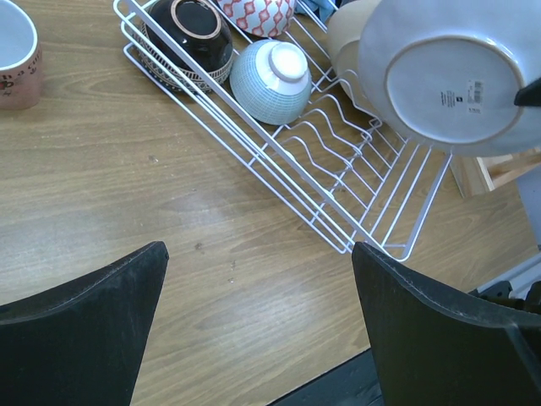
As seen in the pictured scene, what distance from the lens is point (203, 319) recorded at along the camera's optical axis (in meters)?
0.36

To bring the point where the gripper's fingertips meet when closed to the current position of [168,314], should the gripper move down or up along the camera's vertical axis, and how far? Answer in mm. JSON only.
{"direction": "down", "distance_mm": 94}

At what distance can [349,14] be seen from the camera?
0.39 metres

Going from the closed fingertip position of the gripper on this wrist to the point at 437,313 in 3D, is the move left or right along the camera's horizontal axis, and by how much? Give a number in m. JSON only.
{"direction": "right", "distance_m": 0.043}

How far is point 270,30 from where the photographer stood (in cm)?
44.6

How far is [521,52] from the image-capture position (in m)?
0.26

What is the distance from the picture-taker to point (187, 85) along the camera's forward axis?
14.44 inches

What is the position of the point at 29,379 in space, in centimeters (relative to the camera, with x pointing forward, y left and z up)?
(6.8, 5.0, -3.5)

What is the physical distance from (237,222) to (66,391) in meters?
0.33

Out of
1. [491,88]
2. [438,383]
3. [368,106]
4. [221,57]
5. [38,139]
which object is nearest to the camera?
[438,383]

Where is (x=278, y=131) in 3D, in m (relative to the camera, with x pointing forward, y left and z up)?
(0.446, -0.008, 0.102)

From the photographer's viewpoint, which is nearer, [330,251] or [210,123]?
[210,123]

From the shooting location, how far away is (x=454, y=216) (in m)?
0.60

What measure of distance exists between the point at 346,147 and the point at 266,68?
186mm

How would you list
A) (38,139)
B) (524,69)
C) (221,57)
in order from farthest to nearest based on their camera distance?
(221,57) > (38,139) > (524,69)

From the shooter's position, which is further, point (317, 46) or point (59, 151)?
point (317, 46)

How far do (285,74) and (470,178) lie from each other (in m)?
0.42

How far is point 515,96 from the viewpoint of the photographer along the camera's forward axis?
11.12 inches

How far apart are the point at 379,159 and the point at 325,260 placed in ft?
0.67

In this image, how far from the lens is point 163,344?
339 millimetres

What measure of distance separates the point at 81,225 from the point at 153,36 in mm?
209

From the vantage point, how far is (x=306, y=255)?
0.44m

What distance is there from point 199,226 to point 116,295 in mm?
281

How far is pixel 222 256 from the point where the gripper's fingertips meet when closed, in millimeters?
246

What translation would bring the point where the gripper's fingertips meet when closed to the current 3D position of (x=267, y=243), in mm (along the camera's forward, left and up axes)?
(267, 0, -26)

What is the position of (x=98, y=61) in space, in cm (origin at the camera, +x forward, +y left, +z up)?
(36.8, 19.6, 16.4)

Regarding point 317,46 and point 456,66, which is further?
point 317,46
